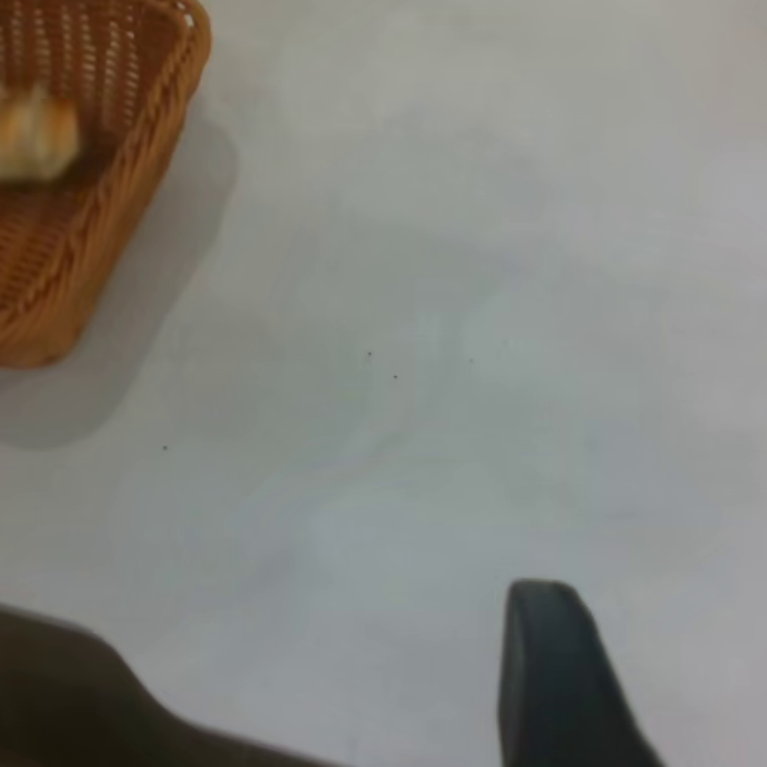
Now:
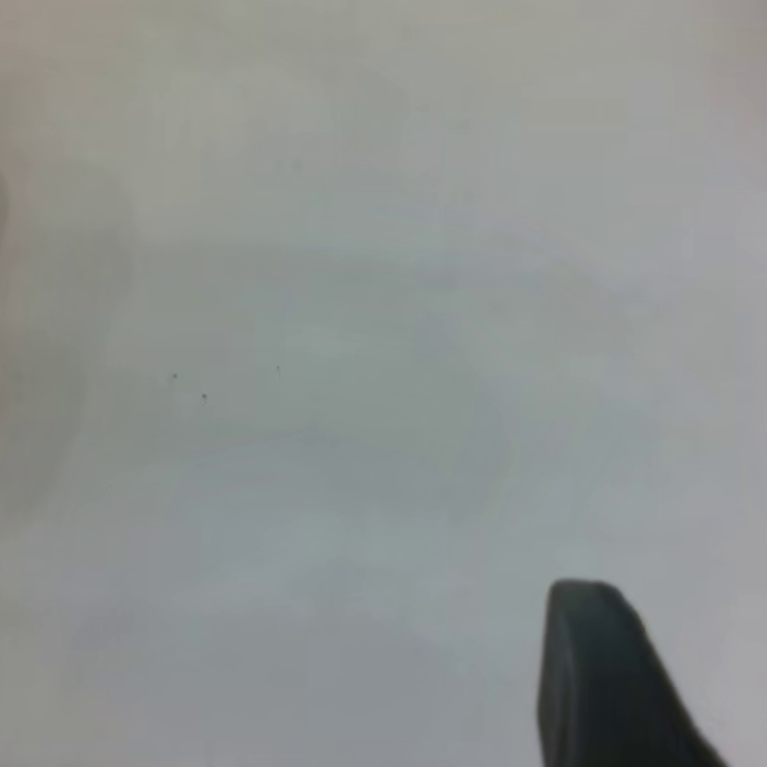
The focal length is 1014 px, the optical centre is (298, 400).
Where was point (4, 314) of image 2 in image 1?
[220, 274]
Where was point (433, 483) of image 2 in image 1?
[619, 497]
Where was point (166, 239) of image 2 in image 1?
[382, 220]
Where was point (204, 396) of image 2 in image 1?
[398, 377]
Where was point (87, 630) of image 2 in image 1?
[259, 581]
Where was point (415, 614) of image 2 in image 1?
hidden
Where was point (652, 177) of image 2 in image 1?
out of view
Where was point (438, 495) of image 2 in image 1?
[623, 509]
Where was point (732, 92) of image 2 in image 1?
out of view
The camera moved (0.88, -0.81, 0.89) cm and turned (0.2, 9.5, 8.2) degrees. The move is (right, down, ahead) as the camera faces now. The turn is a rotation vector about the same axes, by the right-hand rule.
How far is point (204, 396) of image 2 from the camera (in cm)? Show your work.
In image 1: (398, 377)
Lens distortion: small
Without the rotation = (398, 377) rotated by (-0.2, -9.5, -8.2) degrees = (226, 379)
Parallax in x = 226 - 204 = 22 px
Pixels from centre = 226 - 298 = -72 px
Depth = (focal length * move right - pixels from centre * move ahead) / parallax = (1014 * 0.88 - (-72) * 0.89) / 22 = (892.32 - (-64.08)) / 22 = 956.4 / 22 = 43.5 cm
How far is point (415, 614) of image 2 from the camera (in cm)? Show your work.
In image 1: hidden, so can't triangulate
Depth ~ 40.4 cm
